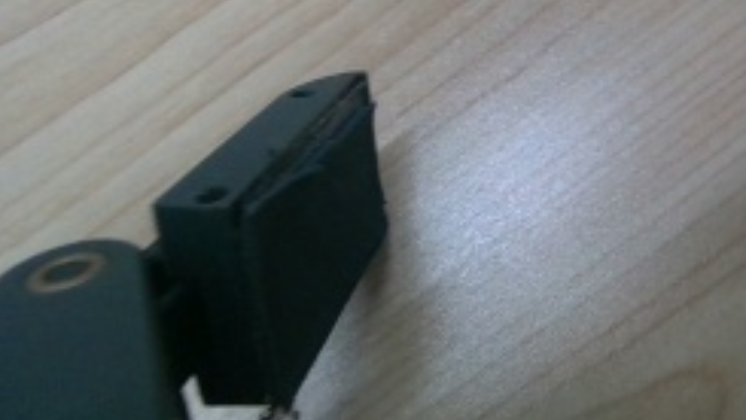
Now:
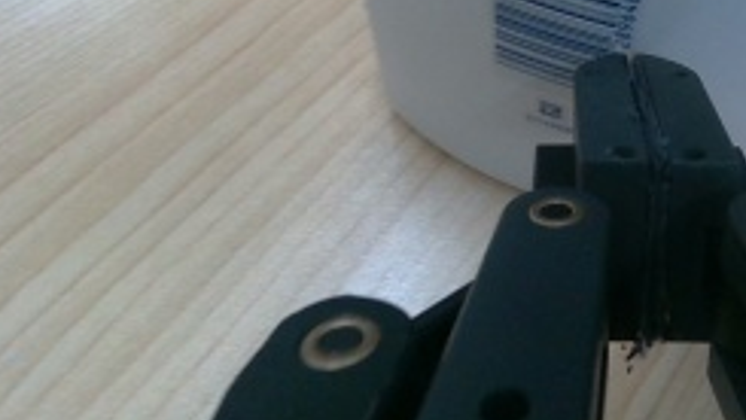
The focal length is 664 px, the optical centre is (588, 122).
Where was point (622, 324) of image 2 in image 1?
on the gripper
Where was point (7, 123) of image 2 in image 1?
out of view
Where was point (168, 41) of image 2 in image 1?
out of view
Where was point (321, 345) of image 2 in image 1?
on the gripper
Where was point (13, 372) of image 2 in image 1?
out of view
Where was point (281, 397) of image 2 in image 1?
on the gripper
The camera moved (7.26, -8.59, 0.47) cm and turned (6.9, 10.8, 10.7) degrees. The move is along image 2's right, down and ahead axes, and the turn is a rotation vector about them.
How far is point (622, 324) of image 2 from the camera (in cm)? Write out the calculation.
Match in image 1: it moves with the camera, so can't triangulate
Estimated depth ≈ 8.8 cm
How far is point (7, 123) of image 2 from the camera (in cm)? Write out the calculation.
Match in image 1: out of view, so can't triangulate
Estimated depth ≈ 15.5 cm
